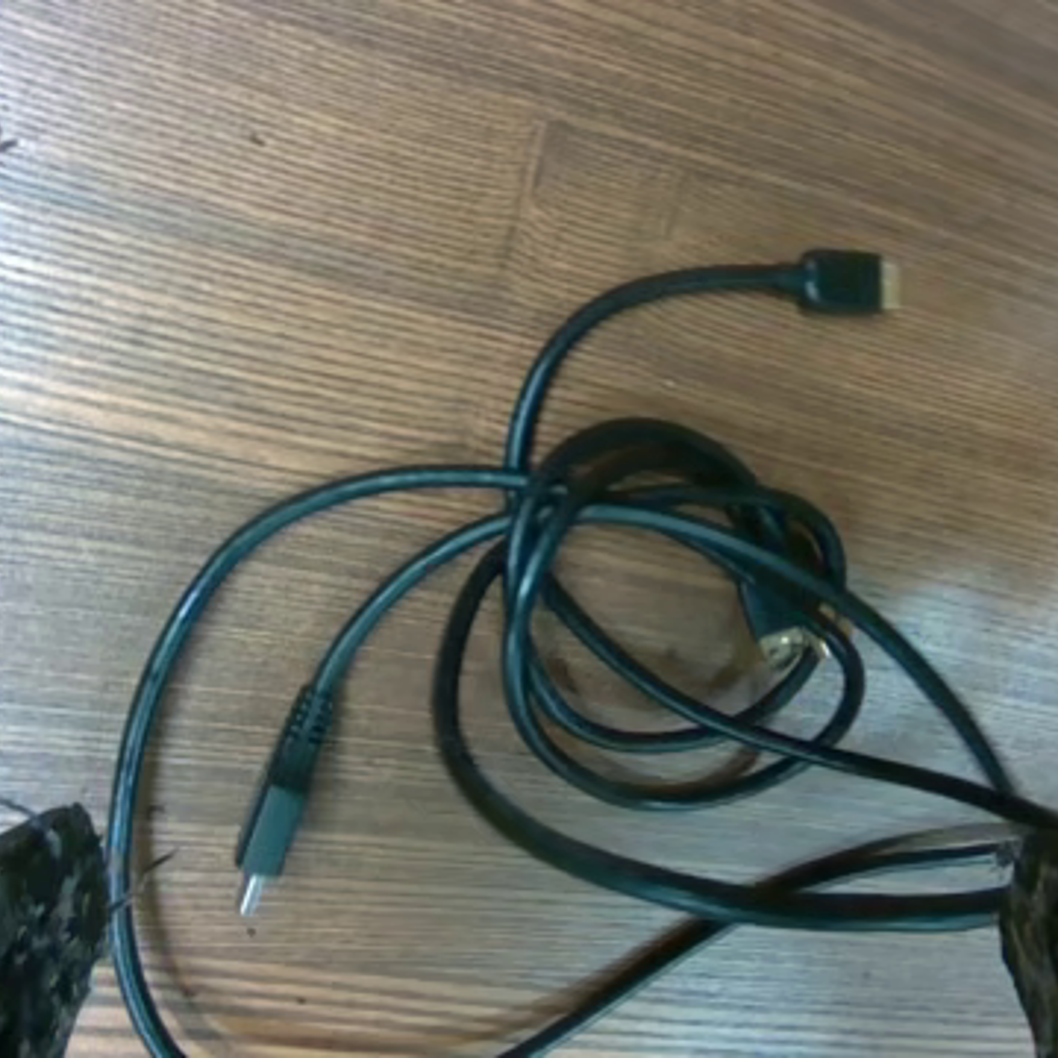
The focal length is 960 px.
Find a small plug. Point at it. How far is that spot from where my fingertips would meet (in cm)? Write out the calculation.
Where the fingertips would meet: pixel (560, 869), depth ≈ 9.5 cm
Small plug: pixel (277, 812), depth ≈ 23.2 cm
Forward = object depth − fingertip depth = 23.2 − 9.5 = 13.7 cm
Right of the fingertips ≈ -7.0 cm
Down from the fingertips ≈ 3.5 cm
Straight-line distance = √(forward² + right² + down²) = √(13.7² + (-7.0)² + 3.5²) = 15.8 cm
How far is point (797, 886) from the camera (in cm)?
28.6
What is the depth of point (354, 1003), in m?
0.252
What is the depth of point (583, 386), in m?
0.240
